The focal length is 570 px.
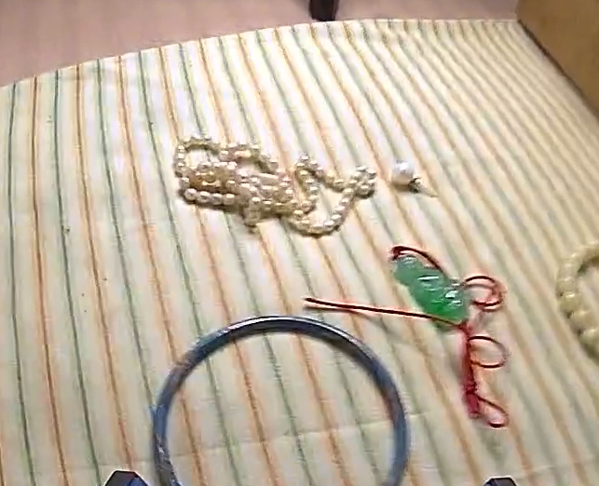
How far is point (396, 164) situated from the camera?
22.2 cm

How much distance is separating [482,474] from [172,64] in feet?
0.675

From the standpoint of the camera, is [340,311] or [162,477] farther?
[340,311]

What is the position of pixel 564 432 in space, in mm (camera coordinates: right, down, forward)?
(87, 59, 165)

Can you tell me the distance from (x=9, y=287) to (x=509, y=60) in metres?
0.273

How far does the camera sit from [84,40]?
25.8 cm

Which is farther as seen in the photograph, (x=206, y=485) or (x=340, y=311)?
(x=340, y=311)

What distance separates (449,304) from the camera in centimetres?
18.7

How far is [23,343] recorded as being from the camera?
157mm

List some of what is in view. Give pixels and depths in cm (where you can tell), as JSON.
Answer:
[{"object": "pearl necklace", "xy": [267, 186]}, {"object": "blue bangle", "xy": [282, 434]}, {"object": "loose pearl", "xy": [403, 174], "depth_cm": 21.9}]

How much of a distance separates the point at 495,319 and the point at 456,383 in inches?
1.21

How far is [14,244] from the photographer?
178mm

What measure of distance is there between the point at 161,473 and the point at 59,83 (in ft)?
0.566

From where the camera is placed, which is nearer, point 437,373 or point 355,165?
point 437,373

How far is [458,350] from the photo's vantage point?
0.583 feet

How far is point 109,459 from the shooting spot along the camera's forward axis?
0.463 feet

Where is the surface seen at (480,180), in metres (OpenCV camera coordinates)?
(0.074, -0.028, 0.230)

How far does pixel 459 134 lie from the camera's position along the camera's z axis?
0.804 ft
